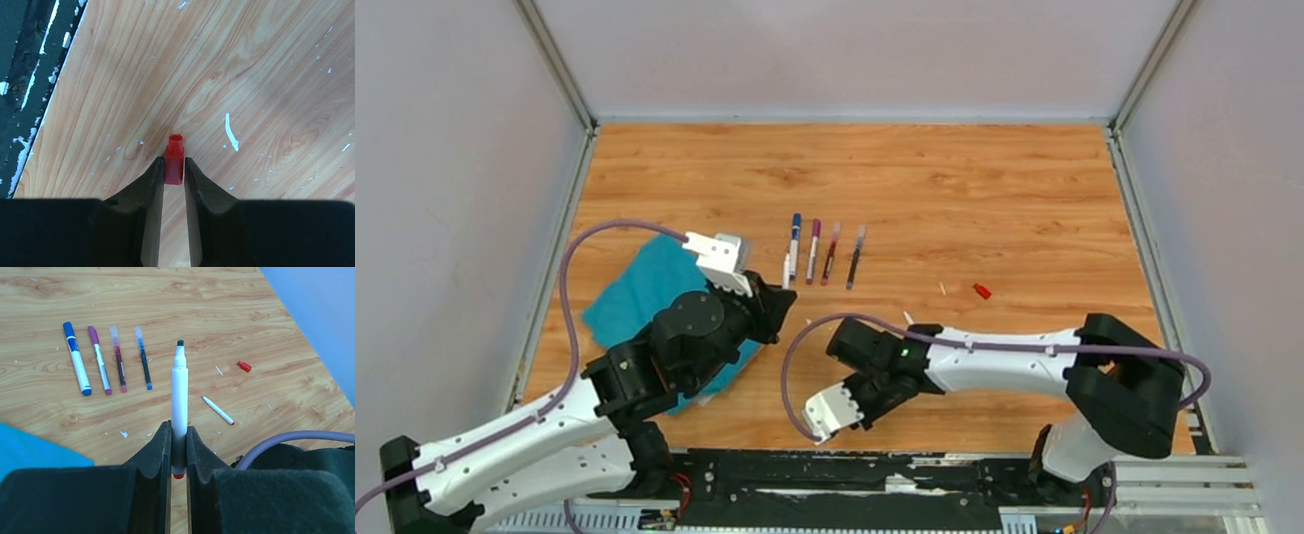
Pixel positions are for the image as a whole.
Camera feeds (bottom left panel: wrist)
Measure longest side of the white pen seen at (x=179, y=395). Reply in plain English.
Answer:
Somewhere around 3.1 inches.
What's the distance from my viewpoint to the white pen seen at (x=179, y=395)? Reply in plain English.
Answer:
About 4.7 inches from the camera.
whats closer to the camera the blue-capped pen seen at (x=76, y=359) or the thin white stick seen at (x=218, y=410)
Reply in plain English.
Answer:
Closer: the blue-capped pen
